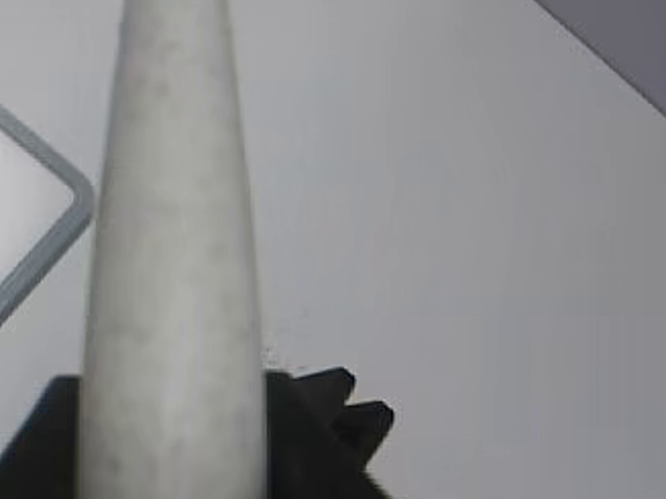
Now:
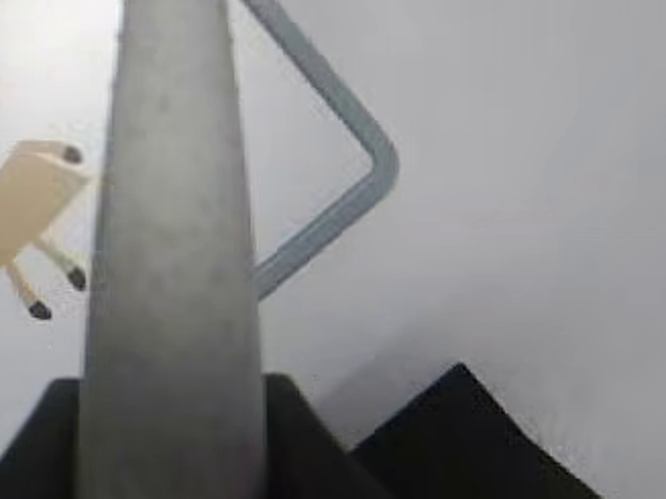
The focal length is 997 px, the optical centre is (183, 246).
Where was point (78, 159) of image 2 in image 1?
out of view
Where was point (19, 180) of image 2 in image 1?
out of view
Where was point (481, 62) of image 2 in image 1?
hidden
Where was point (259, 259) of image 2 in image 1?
out of view
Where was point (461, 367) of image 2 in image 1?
hidden
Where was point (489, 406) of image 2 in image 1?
hidden
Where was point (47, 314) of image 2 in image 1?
out of view
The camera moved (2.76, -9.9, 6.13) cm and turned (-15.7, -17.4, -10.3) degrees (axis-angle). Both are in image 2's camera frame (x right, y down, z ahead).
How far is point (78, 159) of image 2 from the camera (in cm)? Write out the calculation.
Match in image 1: out of view, so can't triangulate
Estimated depth ≈ 31.2 cm
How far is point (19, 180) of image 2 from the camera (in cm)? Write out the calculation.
Match in image 1: out of view, so can't triangulate
Estimated depth ≈ 31.3 cm
